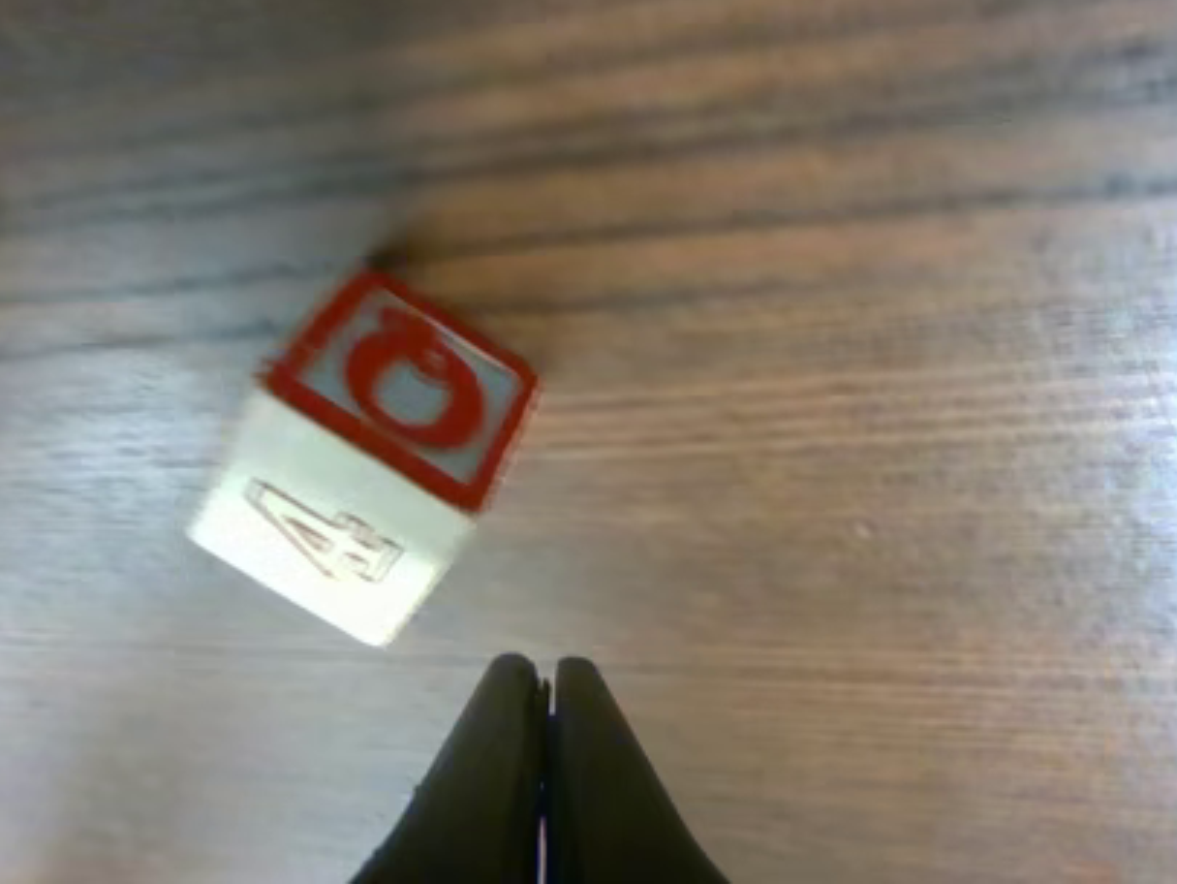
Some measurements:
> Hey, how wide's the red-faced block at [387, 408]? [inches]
Probably around 1.1 inches.
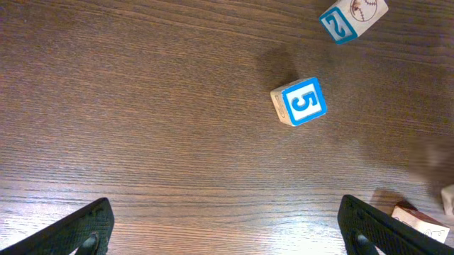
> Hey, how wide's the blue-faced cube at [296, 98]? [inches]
Probably around 1.5 inches.
